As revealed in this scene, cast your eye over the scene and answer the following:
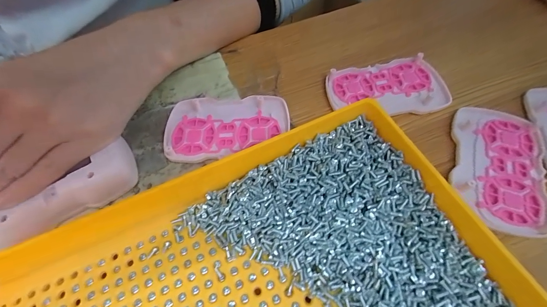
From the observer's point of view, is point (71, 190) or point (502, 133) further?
point (502, 133)

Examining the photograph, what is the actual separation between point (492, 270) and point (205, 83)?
0.711 feet

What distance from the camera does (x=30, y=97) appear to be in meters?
0.143

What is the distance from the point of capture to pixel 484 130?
193 millimetres

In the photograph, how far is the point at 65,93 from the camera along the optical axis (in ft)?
0.493

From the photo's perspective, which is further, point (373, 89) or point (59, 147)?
point (373, 89)

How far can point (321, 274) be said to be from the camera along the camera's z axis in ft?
0.450

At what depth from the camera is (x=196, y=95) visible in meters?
0.221

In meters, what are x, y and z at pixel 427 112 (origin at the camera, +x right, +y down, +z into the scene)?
(0.113, -0.030, 0.201)

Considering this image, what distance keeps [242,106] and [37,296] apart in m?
0.163

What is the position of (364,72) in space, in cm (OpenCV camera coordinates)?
(7.4, -6.6, 22.2)

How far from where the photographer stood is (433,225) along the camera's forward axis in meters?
0.135

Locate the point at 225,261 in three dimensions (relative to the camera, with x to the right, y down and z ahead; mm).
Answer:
(-26, 57, 145)

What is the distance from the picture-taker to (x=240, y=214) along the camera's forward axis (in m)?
0.151

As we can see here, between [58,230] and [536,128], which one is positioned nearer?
[58,230]

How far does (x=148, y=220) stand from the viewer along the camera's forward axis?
15.1 centimetres

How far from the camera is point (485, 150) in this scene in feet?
0.602

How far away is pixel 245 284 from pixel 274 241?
0.026m

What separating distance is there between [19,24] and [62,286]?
0.215 metres

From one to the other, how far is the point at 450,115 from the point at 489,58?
5.89 inches

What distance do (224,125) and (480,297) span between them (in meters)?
0.171

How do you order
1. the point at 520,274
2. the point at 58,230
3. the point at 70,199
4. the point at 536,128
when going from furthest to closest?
1. the point at 536,128
2. the point at 70,199
3. the point at 58,230
4. the point at 520,274

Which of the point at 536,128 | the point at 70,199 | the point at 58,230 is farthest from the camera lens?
the point at 536,128
